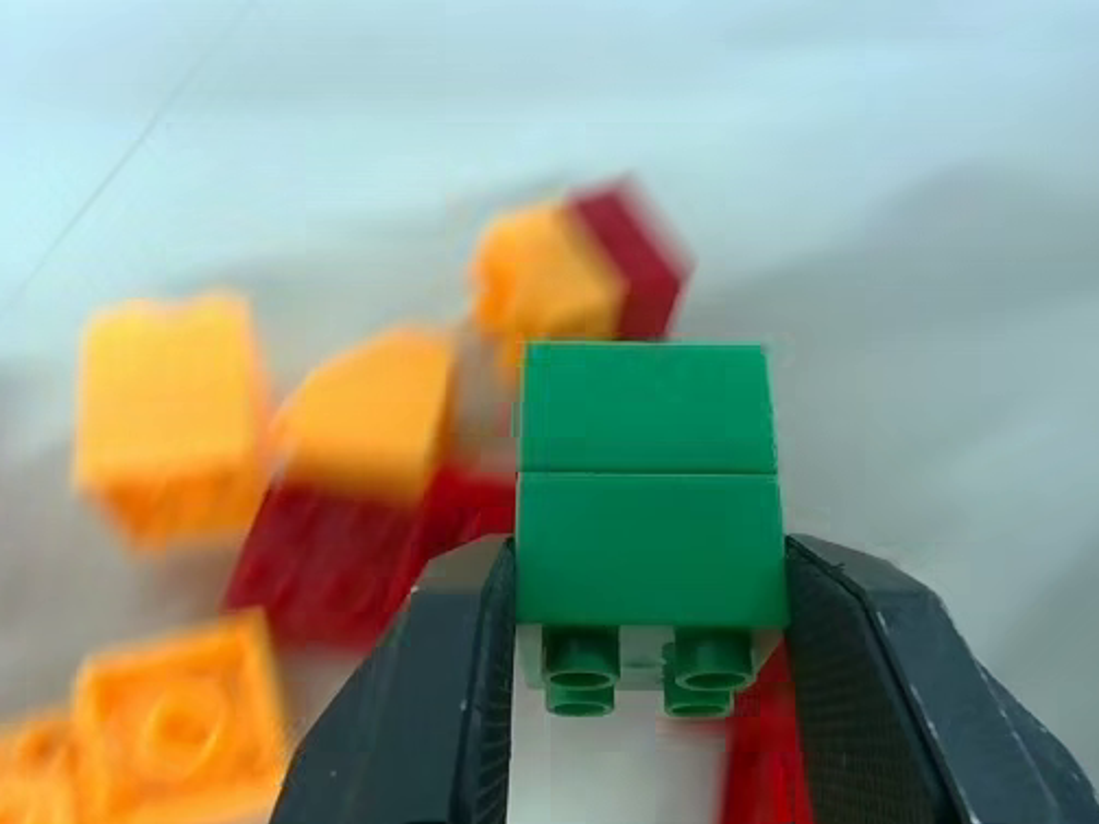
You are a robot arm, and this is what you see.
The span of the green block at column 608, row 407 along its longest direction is 0.030 m.
